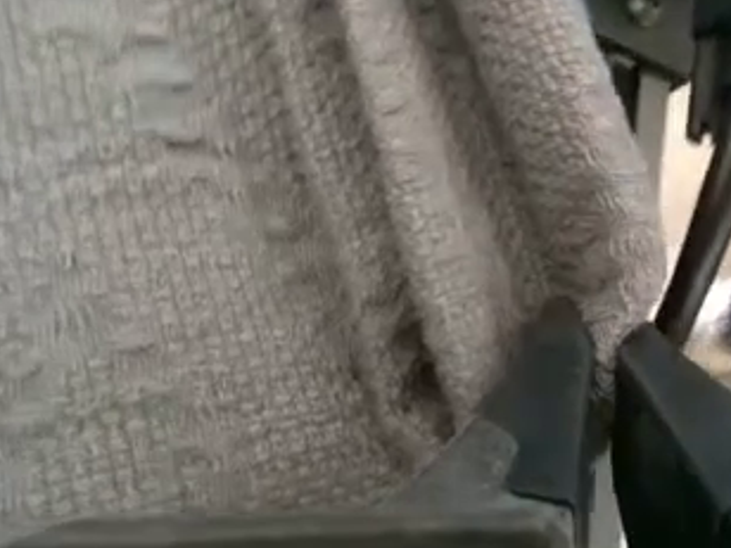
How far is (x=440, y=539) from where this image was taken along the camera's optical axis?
3.6cm

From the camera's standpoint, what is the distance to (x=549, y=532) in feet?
0.115

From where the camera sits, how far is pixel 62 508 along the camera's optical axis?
106mm

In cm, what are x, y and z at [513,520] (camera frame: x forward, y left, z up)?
(3.6, -0.7, -1.2)

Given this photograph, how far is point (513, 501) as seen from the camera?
2.38 inches

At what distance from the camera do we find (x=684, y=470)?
6.4 cm

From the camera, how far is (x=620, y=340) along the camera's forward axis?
0.309 ft

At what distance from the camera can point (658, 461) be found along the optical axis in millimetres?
72

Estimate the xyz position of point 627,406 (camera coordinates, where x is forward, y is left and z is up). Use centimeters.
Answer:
(8.3, -2.9, -1.5)

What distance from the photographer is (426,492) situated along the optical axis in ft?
0.207

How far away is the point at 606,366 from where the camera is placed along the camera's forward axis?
3.57 inches
